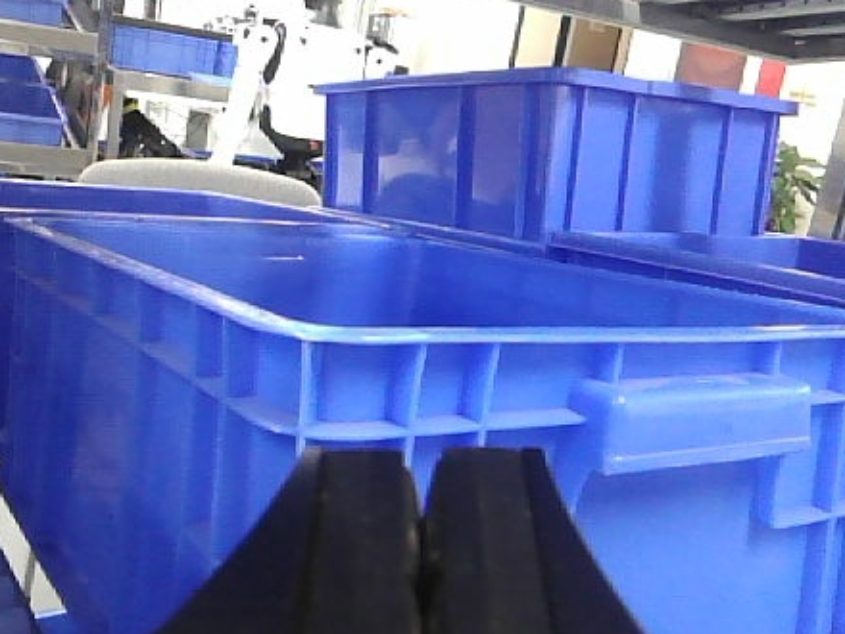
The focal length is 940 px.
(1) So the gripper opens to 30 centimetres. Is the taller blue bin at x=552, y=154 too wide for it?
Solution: No
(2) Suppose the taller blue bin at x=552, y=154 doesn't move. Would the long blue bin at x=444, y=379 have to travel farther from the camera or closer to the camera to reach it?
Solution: farther
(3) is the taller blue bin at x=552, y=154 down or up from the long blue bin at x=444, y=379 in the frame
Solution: up
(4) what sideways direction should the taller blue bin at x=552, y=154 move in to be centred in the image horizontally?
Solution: left
